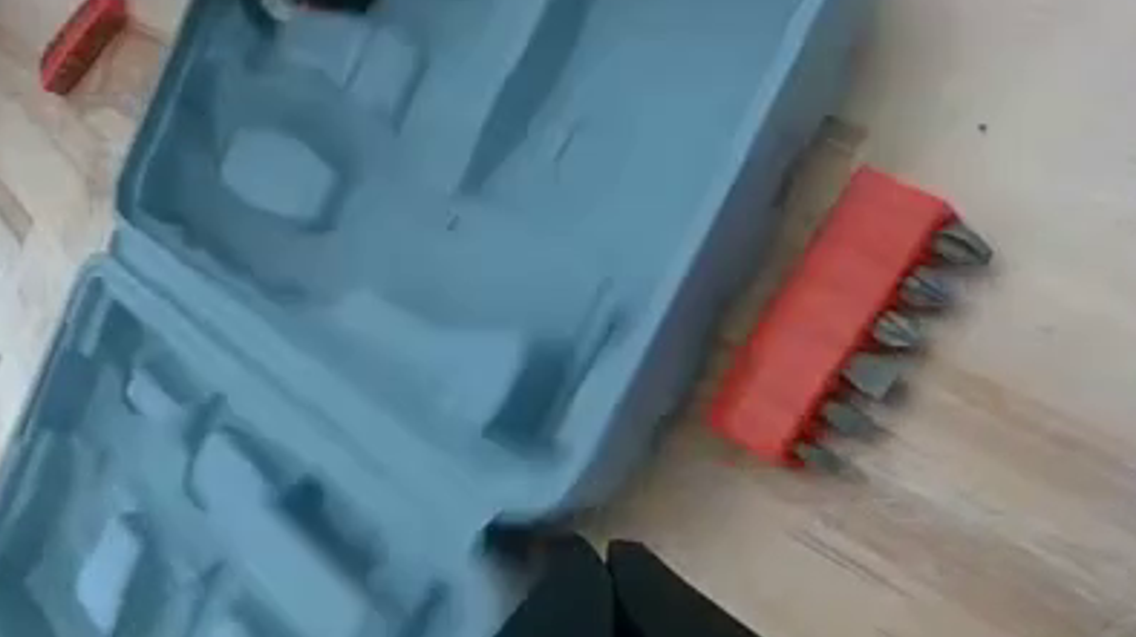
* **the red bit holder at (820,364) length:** 4.8 centimeters
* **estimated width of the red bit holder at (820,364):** 2.4 centimeters
